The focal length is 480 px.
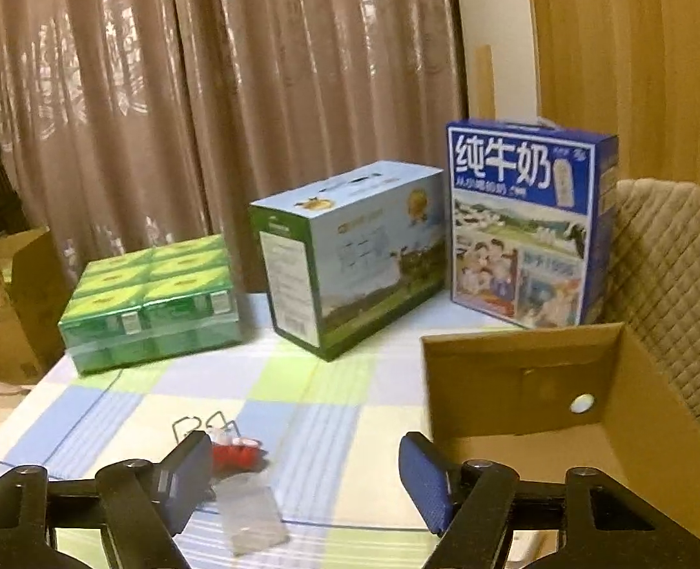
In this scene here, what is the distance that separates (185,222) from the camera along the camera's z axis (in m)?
1.71

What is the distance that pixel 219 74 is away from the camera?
142.5 centimetres

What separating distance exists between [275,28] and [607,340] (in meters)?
1.41

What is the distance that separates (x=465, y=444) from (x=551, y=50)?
55.2 cm

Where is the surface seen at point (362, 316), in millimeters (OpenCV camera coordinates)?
(17, 44, 667)

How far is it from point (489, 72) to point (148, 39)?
1151mm

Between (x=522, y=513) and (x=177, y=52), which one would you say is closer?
(x=522, y=513)

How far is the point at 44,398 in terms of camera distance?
1.967 feet

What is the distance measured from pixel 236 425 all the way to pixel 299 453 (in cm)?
9.1

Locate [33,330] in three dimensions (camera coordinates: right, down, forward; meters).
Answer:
(-0.885, 0.114, 1.147)

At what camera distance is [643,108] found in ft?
2.01

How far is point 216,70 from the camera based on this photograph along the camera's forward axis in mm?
1413

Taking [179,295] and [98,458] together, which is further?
[179,295]

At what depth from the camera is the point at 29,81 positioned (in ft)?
4.85

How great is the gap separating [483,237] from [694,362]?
46.6 centimetres

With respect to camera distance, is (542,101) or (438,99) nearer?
(542,101)

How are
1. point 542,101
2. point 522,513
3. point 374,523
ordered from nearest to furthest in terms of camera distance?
point 522,513
point 374,523
point 542,101

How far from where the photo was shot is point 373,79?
54.34 inches

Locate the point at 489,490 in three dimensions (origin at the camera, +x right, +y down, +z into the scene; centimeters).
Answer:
(2.7, 3.8, 8.2)

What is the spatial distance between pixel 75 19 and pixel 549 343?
1806mm

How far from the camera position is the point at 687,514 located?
11.07 inches

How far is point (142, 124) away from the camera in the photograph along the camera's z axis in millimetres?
1536

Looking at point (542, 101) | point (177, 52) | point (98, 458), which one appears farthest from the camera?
point (177, 52)
